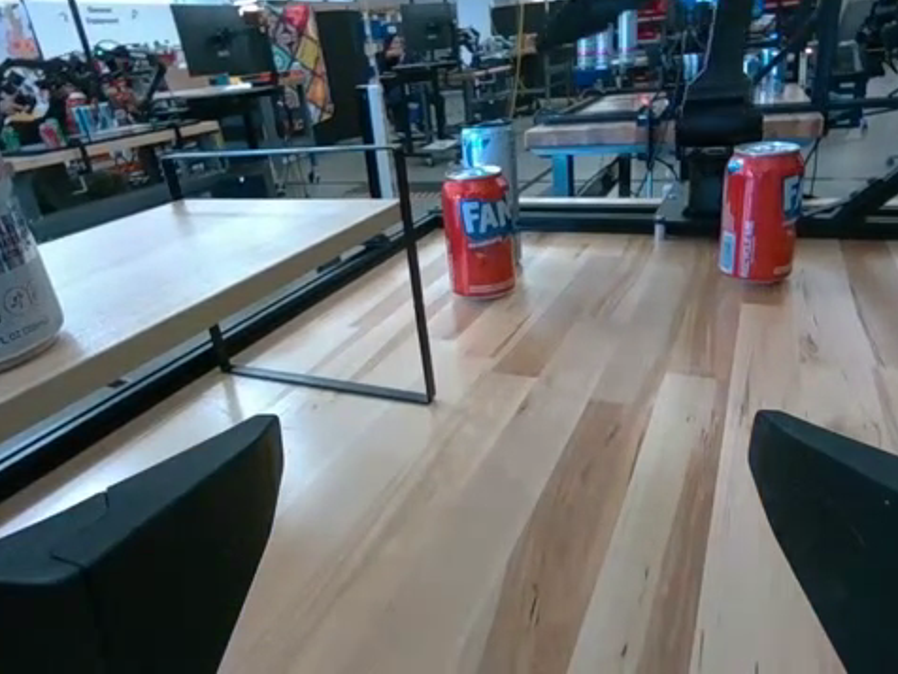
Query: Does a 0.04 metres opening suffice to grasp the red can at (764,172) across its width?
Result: No.
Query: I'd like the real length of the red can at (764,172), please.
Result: close to 0.125 metres
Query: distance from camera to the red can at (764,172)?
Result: About 0.533 metres from the camera.
